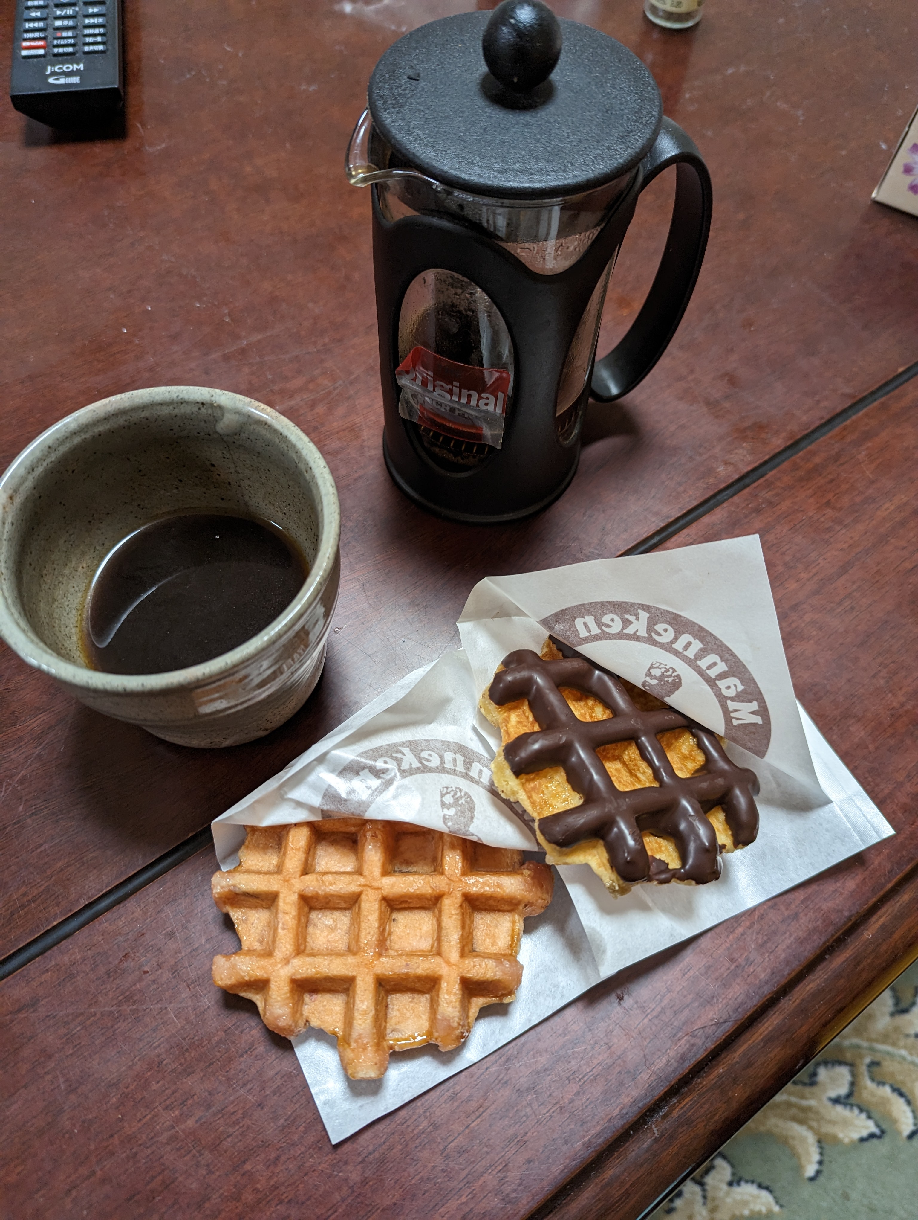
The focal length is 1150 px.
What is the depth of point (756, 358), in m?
0.438
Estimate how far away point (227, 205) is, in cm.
46.9
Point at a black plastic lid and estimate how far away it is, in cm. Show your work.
Location: (515, 120)
Opposite edges: (368, 93), (659, 122)
Size in the image = sqrt((659 - 368)^2 + (122 - 93)^2) = 292 px
True size: about 7.4 cm
Depth = focal length * true size / size in the image = 1150 * 7.4 / 292 = 29.1 cm
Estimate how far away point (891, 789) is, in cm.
35.1
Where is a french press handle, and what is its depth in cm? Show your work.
Location: (668, 270)
Opposite edges: (619, 397), (693, 140)
Size in the image = sqrt((693 - 619)^2 + (397 - 140)^2) = 267 px
True size: about 8.6 cm
Depth = focal length * true size / size in the image = 1150 * 8.6 / 267 = 37.0 cm
